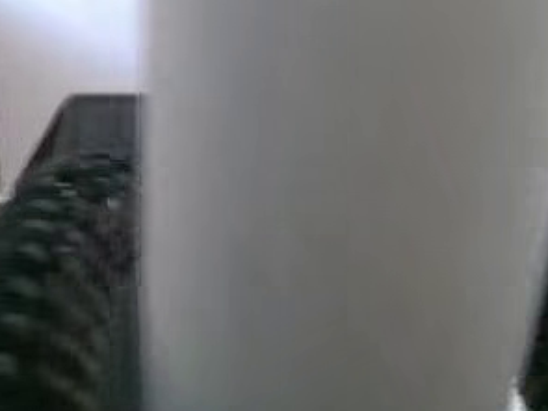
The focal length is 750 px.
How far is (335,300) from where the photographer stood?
2.27 inches

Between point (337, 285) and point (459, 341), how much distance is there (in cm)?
1.1

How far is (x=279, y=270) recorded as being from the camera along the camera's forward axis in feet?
0.188

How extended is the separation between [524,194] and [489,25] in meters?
0.013

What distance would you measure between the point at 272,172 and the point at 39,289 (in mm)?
25

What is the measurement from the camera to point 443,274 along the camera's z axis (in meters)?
0.058

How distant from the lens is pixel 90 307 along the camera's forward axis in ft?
0.226

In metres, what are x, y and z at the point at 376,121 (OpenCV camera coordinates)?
(0.007, -0.006, 0.053)

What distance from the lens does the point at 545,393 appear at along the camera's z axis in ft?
0.248

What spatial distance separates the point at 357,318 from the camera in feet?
0.191

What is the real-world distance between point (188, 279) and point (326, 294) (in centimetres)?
1.1

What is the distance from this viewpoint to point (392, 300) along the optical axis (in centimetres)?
5.8

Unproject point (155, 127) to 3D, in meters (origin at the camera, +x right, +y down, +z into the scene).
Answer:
(-0.010, -0.006, 0.060)

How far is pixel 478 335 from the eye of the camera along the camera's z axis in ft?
0.201

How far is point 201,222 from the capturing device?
0.192 ft

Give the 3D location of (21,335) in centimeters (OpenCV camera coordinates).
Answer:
(-2.1, 1.1, 6.2)
